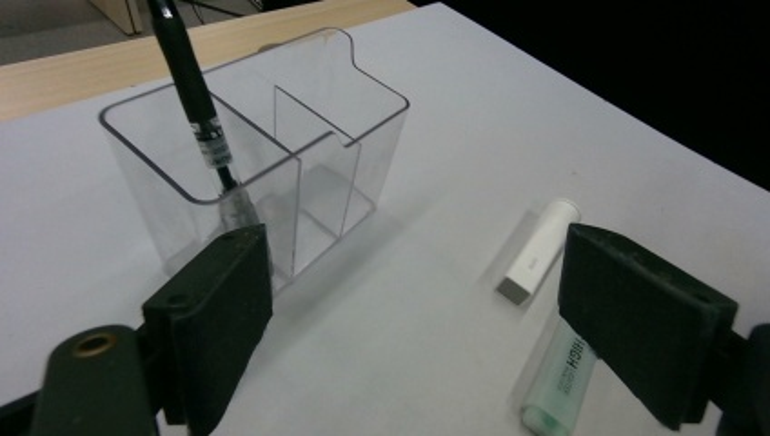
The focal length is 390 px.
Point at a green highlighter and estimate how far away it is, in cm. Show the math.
Position in the image: (556, 382)
Edges: (535, 372), (585, 389)
Apparent span = √((585 - 535)² + (389 - 372)²) = 53 px
Real span ≈ 2.6 cm
Distance = focal length · real span / apparent span = 390 · 2.6 / 53 = 19.1 cm
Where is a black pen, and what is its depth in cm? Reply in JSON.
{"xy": [195, 100], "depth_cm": 15.2}
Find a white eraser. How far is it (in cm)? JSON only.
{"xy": [540, 247], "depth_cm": 25.3}
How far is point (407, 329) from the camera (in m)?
0.22
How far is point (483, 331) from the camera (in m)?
0.23
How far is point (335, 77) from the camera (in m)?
0.23
